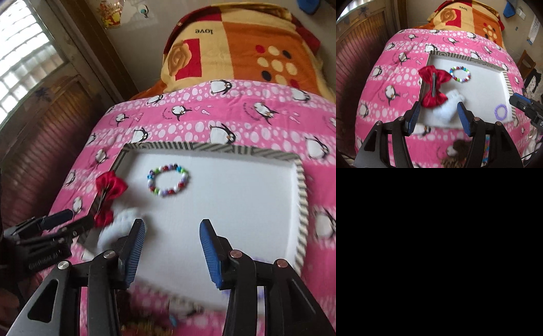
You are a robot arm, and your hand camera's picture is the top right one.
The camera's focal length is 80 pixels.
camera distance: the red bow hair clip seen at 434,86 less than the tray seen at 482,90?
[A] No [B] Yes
B

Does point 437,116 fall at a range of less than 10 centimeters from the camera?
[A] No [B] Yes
A

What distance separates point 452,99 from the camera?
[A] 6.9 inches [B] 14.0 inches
A

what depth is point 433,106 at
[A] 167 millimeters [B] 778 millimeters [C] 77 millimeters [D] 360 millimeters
A

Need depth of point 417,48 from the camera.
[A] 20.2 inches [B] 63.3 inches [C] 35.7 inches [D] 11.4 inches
D

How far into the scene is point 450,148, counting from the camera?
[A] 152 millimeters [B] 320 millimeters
A

